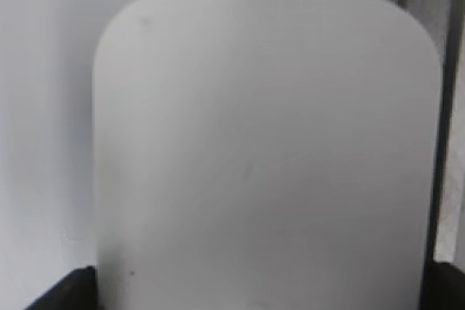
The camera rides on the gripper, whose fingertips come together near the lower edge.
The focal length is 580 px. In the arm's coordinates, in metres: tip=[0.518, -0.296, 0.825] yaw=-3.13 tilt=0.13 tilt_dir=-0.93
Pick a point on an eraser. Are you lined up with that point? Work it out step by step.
Eraser: pixel (263, 156)
Going straight down, the gripper lands at: (258, 303)
Error right in the picture ≈ 0.001 m
Error up in the picture ≈ 0.034 m
Picture right, in the arm's axes = (cos(yaw), sin(yaw)) = (cos(-3.13), sin(-3.13)) = (-1.000, -0.012)
Picture up, in the arm's axes = (-sin(yaw), cos(yaw)) = (0.012, -1.000)
Move = error right × picture right + error up × picture up = 0.001 × (-1.000, -0.012) + 0.034 × (0.012, -1.000) = (-0.001, -0.034) m
New position = tip + move = (0.518, -0.296) + (-0.001, -0.034) = (0.517, -0.330) m
Distance to move = √((-0.001)² + (-0.034)²) = 0.034 m
Lined up (within 0.02 m)? 0.034 ≥ 0.02, so no
